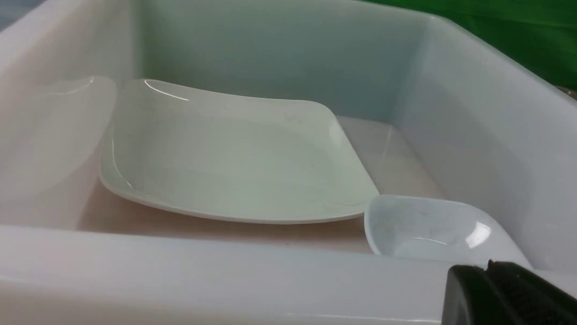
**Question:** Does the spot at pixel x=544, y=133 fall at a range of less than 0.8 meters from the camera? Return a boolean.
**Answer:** True

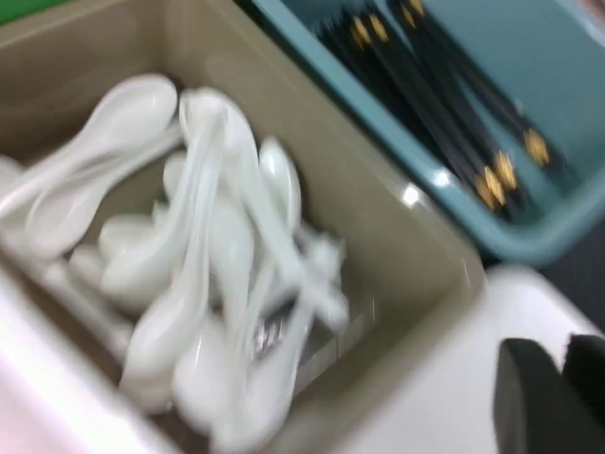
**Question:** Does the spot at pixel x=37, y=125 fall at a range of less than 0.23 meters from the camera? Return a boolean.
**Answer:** False

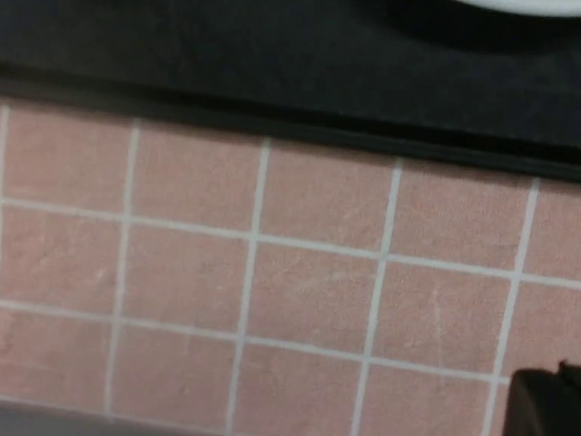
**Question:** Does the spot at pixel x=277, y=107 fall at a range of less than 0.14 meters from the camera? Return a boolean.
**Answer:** False

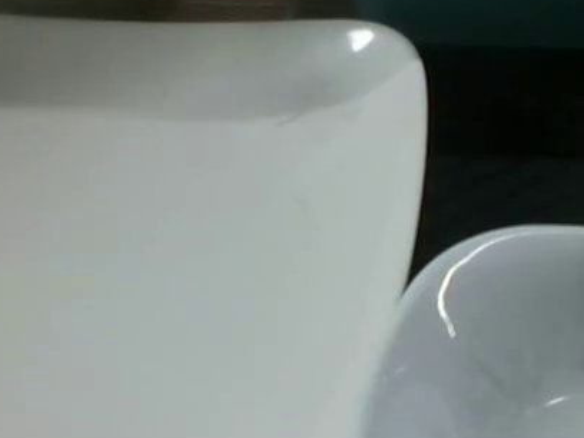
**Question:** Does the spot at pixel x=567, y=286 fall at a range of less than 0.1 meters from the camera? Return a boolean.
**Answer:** False

